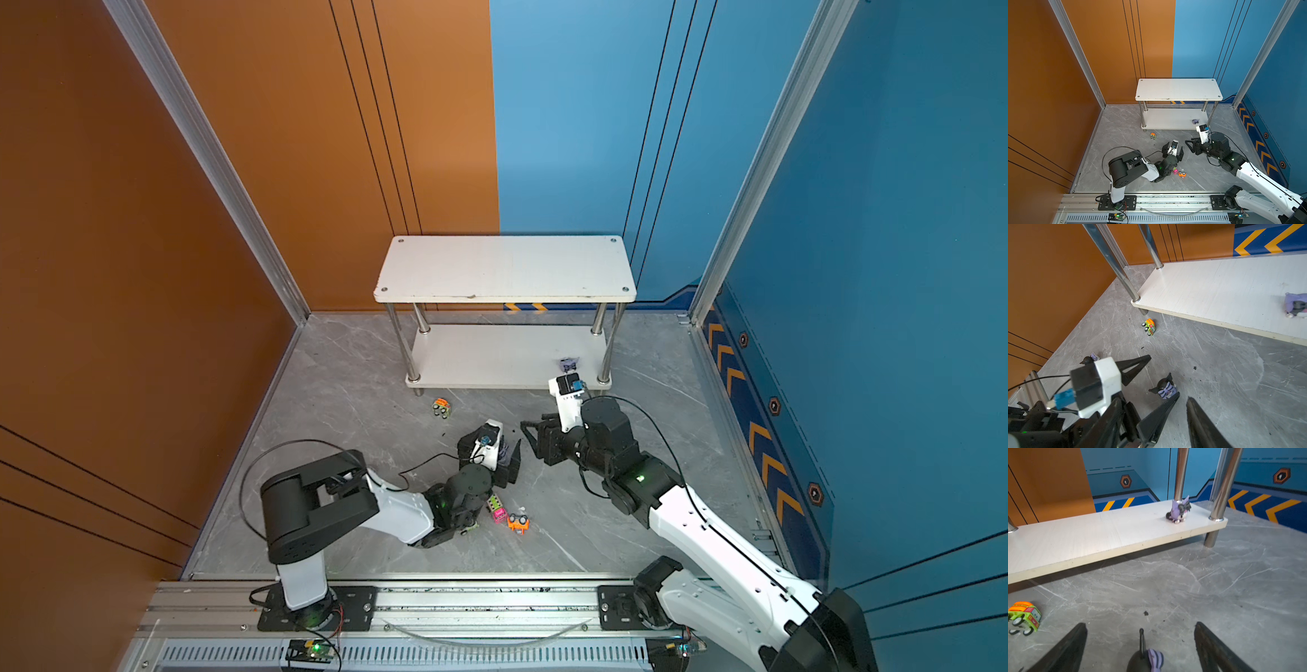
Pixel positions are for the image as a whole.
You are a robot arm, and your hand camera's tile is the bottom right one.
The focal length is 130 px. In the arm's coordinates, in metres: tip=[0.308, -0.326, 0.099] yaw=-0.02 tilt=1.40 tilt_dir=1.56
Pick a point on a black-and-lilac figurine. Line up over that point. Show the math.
Black-and-lilac figurine: pixel (1145, 659)
Where the gripper would land: (1139, 649)
Offset right in the picture ≈ 0.005 m
Offset up in the picture ≈ -0.007 m
Picture right, in the arm's axes = (cos(yaw), sin(yaw)) = (cos(-0.02), sin(-0.02)) = (1.000, -0.020)
Picture up, in the arm's axes = (-sin(yaw), cos(yaw)) = (0.020, 1.000)
Move = offset right × picture right + offset up × picture up = 0.005 × (1.000, -0.020) + (-0.007) × (0.020, 1.000) = (0.005, -0.007) m
Goal = tip + move = (0.308, -0.326) + (0.005, -0.007) = (0.313, -0.333) m
Length of the move = √(0.005² + (-0.007)²) = 0.009 m
Lined up to begin with (within 0.02 m)? 0.009 < 0.02, so yes
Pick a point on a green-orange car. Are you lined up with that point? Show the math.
Green-orange car: pixel (1021, 616)
Where the gripper would land: (1139, 649)
Offset right in the picture ≈ -0.167 m
Offset up in the picture ≈ 0.052 m
Picture right, in the arm's axes = (cos(yaw), sin(yaw)) = (cos(-0.02), sin(-0.02)) = (1.000, -0.020)
Picture up, in the arm's axes = (-sin(yaw), cos(yaw)) = (0.020, 1.000)
Move = offset right × picture right + offset up × picture up = -0.167 × (1.000, -0.020) + 0.052 × (0.020, 1.000) = (-0.166, 0.055) m
Goal = tip + move = (0.308, -0.326) + (-0.166, 0.055) = (0.142, -0.271) m
Length of the move = √((-0.166)² + 0.055²) = 0.175 m
Lined up (within 0.02 m)? 0.175 ≥ 0.02, so no
